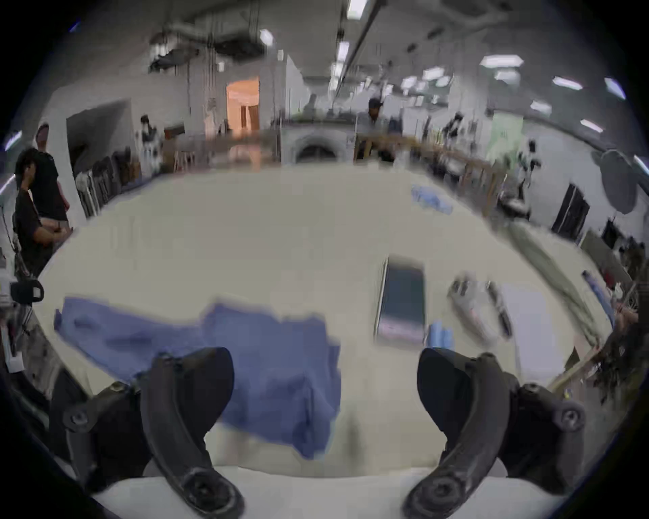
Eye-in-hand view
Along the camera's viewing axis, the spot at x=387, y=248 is 41.4cm out.
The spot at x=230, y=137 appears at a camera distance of 127.5cm.
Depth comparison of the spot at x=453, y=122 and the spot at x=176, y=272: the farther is the spot at x=453, y=122.
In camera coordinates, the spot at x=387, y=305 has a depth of 28.8cm.
